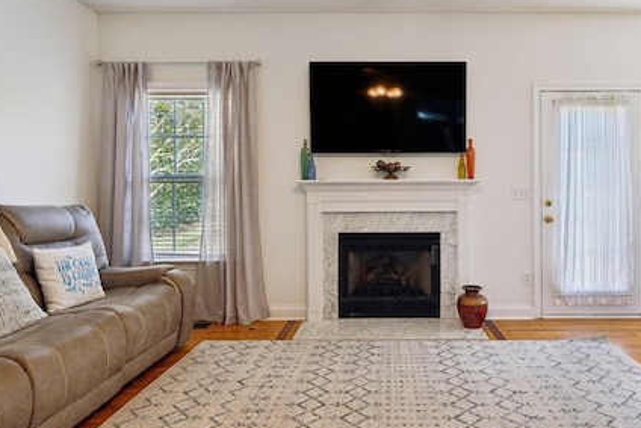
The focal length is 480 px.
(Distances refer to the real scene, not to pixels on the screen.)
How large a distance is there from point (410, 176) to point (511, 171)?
939mm

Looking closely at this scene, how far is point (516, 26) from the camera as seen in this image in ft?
13.7

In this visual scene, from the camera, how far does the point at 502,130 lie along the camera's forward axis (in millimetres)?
4236

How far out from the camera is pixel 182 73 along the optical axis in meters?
4.55

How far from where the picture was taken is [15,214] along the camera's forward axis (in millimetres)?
3187

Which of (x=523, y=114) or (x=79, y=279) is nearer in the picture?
(x=79, y=279)

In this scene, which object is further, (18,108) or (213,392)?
(18,108)

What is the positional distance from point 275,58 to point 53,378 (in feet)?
10.3

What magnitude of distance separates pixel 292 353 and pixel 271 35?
2.79 meters

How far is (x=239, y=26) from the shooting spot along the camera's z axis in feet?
14.6

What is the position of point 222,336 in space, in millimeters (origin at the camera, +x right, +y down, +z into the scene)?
(-767, 988, 4084)

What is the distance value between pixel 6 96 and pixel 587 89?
4651 millimetres

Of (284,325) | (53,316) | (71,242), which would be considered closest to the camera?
(53,316)

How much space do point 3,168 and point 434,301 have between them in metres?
3.49

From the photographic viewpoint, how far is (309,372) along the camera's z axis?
3171 mm

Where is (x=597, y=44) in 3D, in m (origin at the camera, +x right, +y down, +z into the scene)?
(2.56, -1.56, 4.08)

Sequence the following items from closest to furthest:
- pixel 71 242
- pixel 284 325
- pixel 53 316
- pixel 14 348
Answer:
pixel 14 348, pixel 53 316, pixel 71 242, pixel 284 325

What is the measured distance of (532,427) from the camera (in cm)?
231

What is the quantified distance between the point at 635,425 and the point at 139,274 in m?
3.21

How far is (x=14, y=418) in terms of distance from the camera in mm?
2043

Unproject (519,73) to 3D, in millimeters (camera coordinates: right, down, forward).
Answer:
(1842, -1301, 4192)

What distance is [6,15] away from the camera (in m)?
3.59

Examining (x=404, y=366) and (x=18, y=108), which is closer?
(x=404, y=366)
